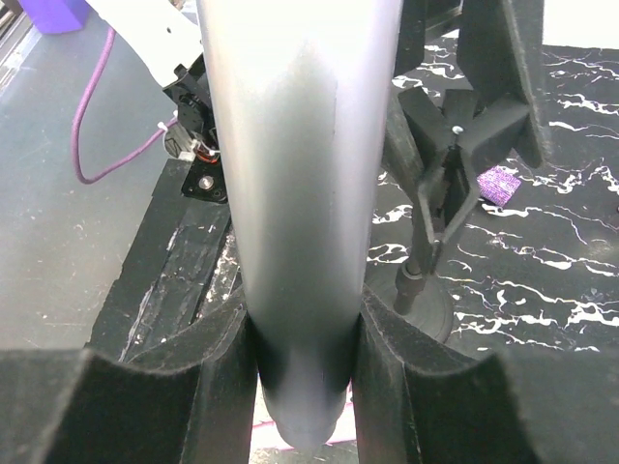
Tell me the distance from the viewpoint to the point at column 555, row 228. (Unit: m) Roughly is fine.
The depth is 0.44 m.
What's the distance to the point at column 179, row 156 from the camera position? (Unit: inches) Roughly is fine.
Looks like 22 in.
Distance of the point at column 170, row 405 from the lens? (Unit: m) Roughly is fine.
That's 0.05 m.
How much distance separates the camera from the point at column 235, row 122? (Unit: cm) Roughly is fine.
About 7 cm from the camera.
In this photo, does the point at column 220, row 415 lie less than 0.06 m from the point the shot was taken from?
no
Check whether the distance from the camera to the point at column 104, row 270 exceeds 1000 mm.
no
